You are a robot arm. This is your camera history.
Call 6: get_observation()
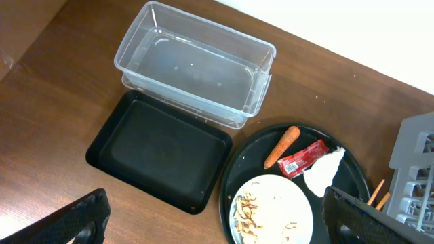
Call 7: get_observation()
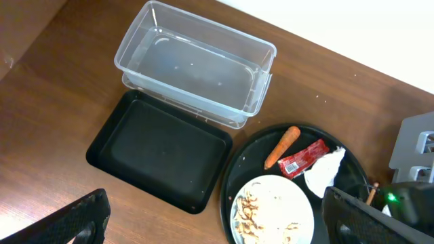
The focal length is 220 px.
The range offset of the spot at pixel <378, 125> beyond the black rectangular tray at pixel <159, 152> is 9.6 cm.
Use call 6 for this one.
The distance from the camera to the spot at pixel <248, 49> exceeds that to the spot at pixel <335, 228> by 45.2 cm.
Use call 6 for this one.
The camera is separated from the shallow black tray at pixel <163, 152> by 50.5 cm.
